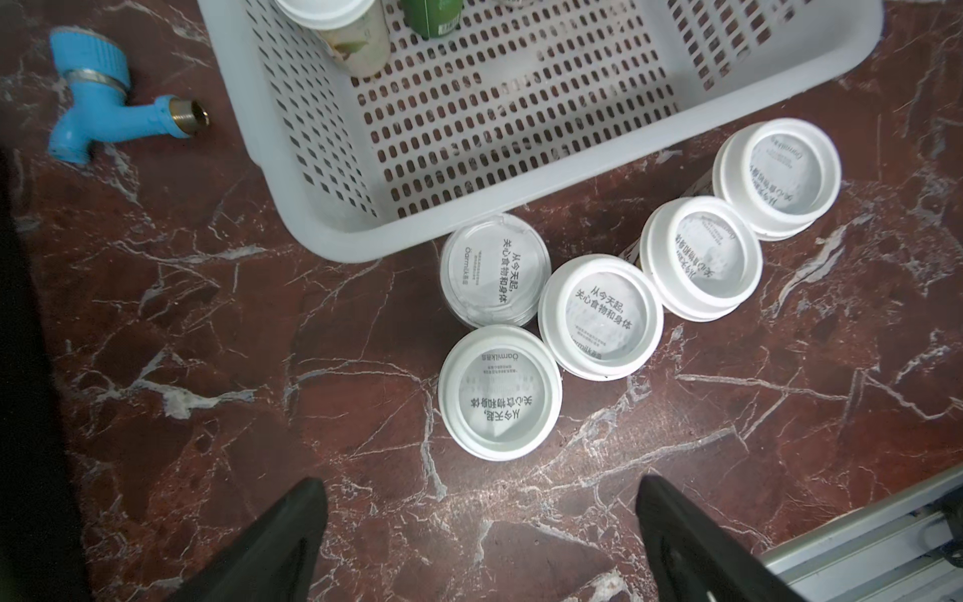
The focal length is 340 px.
Question: How far in front of the tool tip does the yogurt cup at pixel (x=499, y=381) sit along the tool axis, ignoring sideways offset? Answer in cm. A rough figure will do.
Answer: 9cm

